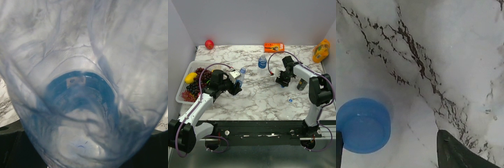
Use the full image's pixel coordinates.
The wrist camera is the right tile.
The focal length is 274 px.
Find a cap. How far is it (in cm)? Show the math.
Location: (363, 125)
Opposite edges: (362, 98), (362, 153)
Span in pixels = 153 - 98 = 55 px
True span: about 3.3 cm
Depth = focal length * true span / span in pixels = 274 * 3.3 / 55 = 16.4 cm
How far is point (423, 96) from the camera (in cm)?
15.9
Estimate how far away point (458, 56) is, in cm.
14.8
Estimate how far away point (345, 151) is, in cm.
17.5
